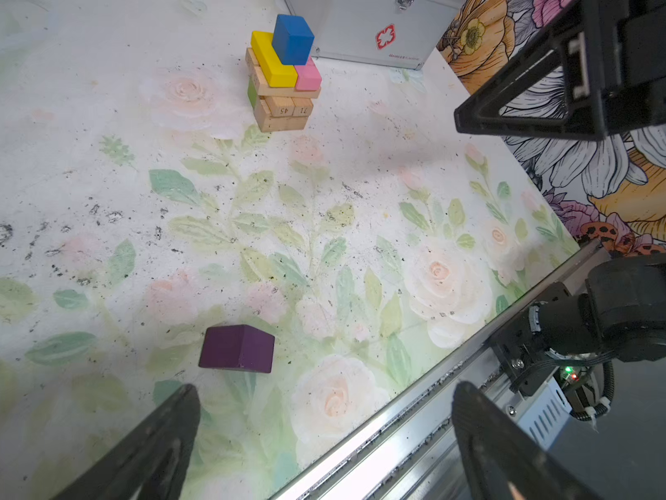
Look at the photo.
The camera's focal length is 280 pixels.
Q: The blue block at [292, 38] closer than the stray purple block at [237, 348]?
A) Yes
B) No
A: B
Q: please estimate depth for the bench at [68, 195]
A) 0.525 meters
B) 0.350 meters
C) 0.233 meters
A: C
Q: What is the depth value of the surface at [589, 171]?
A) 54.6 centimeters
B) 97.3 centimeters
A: A
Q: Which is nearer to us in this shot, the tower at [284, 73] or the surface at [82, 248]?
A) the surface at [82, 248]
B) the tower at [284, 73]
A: A
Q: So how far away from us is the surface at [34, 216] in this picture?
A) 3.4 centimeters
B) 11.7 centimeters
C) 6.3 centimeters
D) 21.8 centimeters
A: D
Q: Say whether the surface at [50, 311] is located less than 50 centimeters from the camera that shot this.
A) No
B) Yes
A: B
